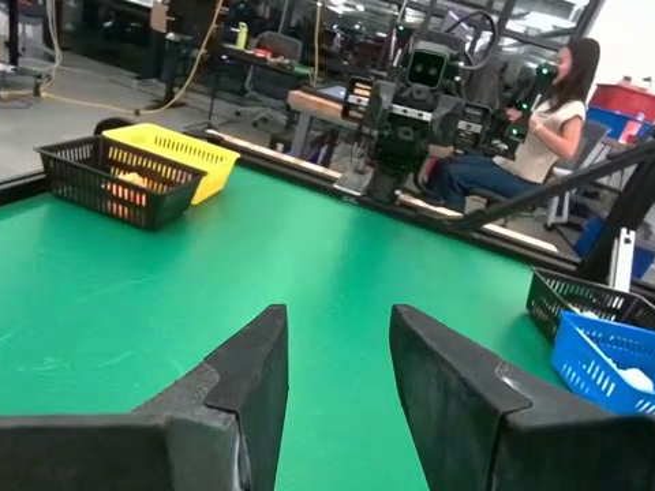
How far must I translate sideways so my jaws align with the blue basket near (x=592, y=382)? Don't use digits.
Right: twenty-six centimetres.

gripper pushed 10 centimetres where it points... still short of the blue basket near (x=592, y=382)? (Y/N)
Y.

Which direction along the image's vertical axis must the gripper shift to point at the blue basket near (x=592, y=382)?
Down.

